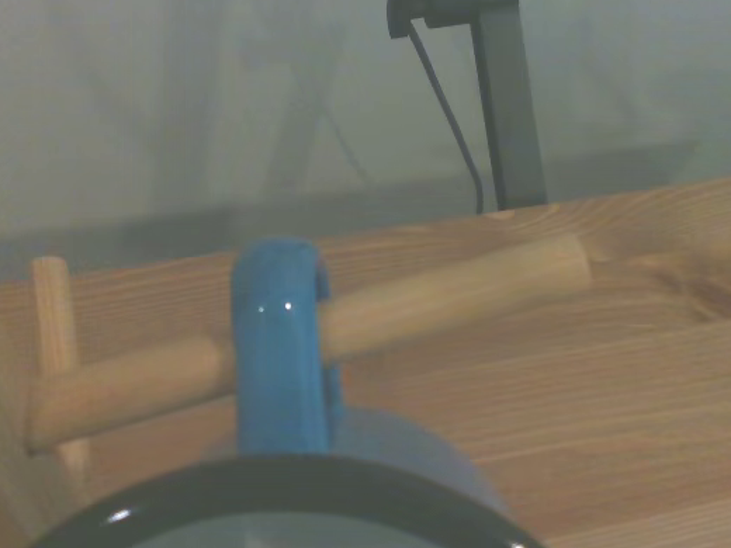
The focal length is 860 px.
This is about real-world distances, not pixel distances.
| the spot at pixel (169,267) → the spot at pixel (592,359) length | 198 millimeters. |
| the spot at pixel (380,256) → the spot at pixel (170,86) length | 330 millimeters. |
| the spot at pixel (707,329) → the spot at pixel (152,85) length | 452 millimeters. |
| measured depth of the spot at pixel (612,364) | 379 millimeters. |
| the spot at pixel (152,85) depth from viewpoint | 665 millimeters. |
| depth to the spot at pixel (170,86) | 670 millimeters. |
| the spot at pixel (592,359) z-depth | 380 millimeters. |
